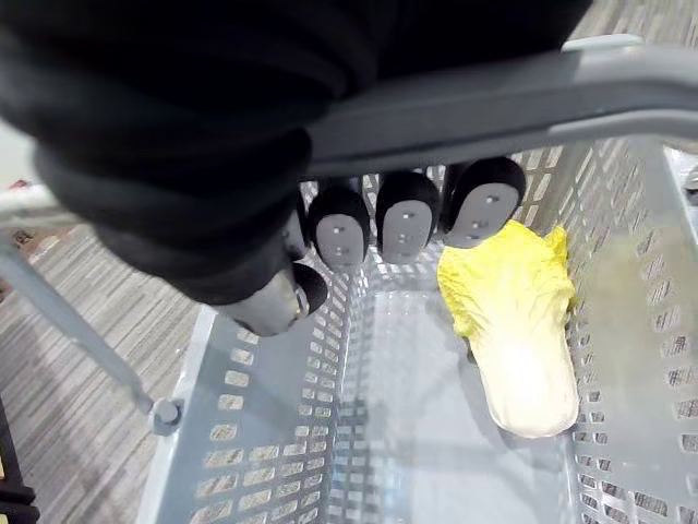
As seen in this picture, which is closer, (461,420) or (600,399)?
(600,399)

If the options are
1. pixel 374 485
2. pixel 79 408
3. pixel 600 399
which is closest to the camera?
pixel 600 399

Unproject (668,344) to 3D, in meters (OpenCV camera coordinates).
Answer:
(0.137, 0.029, 0.136)

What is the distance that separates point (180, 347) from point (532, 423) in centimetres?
83.9

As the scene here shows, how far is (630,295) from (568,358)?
0.10m

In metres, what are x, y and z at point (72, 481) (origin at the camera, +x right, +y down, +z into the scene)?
(-0.598, 0.460, 0.715)

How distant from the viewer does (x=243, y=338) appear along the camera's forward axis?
0.18 metres

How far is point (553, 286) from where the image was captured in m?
0.24

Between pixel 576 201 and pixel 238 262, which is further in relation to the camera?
pixel 576 201

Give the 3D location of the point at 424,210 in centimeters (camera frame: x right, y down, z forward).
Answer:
(2.1, -1.6, 8.3)

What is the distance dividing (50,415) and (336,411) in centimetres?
100.4

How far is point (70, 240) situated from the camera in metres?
1.62

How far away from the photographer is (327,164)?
69 mm

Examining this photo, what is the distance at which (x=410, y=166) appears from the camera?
0.07 metres

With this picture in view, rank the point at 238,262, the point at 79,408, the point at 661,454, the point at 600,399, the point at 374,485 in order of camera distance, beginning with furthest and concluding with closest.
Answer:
1. the point at 79,408
2. the point at 374,485
3. the point at 600,399
4. the point at 661,454
5. the point at 238,262

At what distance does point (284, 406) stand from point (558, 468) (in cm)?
21.6

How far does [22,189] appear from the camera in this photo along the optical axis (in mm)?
86

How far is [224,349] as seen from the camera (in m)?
0.17

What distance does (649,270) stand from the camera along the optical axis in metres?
0.15

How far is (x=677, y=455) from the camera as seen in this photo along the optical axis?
0.13 metres

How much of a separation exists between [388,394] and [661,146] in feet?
0.83

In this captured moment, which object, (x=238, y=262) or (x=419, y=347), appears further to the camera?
(x=419, y=347)

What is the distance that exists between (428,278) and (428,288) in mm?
11
